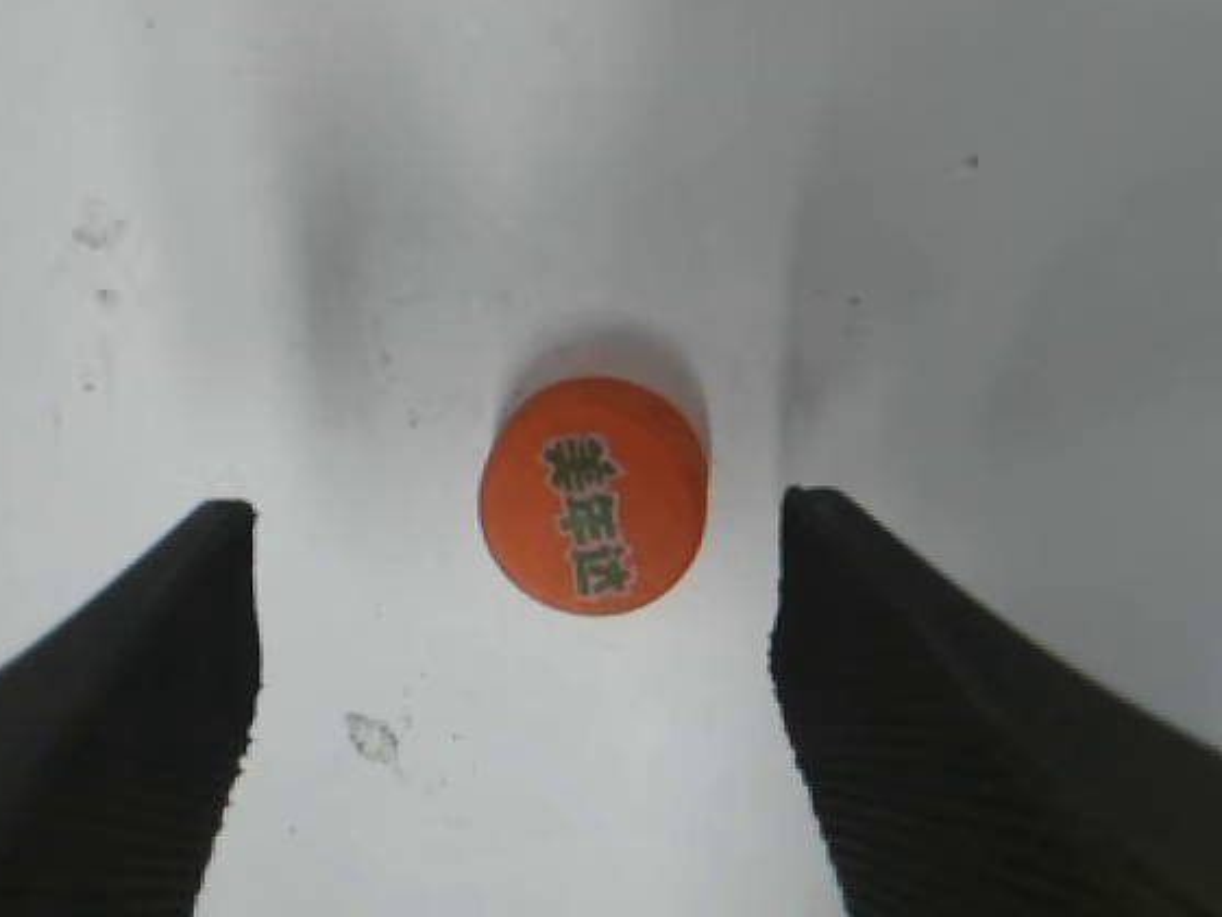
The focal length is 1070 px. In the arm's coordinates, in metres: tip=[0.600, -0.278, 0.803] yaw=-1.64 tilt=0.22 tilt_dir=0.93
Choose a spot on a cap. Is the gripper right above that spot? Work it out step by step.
Cap: pixel (593, 495)
Spot straight below the gripper: (530, 547)
Error right in the picture ~ 0.007 m
Error up in the picture ~ 0.009 m
Picture right, in the arm's axes = (cos(yaw), sin(yaw)) = (cos(-1.64), sin(-1.64)) = (-0.069, -0.998)
Picture up, in the arm's axes = (-sin(yaw), cos(yaw)) = (0.998, -0.069)
Move = error right * picture right + error up * picture up = 0.007 * (-0.069, -0.998) + 0.009 * (0.998, -0.069) = (0.008, -0.008) m
Target = tip + move = (0.600, -0.278) + (0.008, -0.008) = (0.608, -0.286) m
Length of the move = sqrt(0.008**2 + (-0.008)**2) = 0.011 m
Lined up (within 0.02 m)? 0.011 < 0.02, so yes
